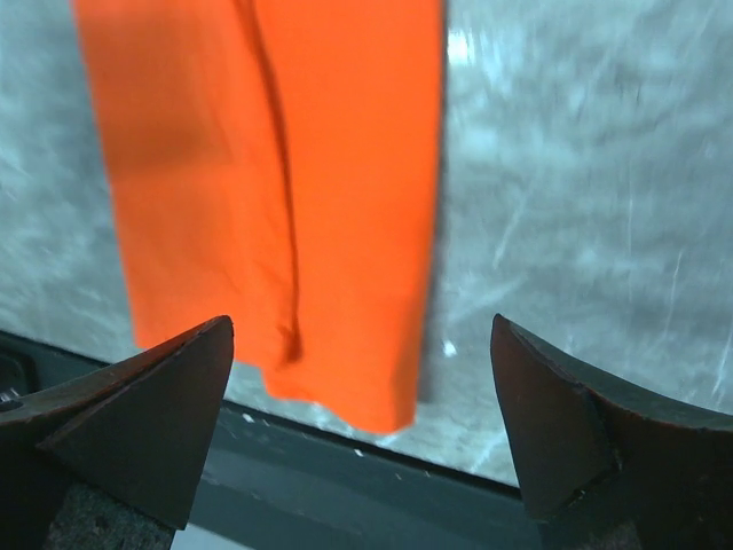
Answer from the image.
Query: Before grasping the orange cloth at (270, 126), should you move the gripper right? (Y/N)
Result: N
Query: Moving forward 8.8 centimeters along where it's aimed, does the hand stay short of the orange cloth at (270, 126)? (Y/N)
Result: Y
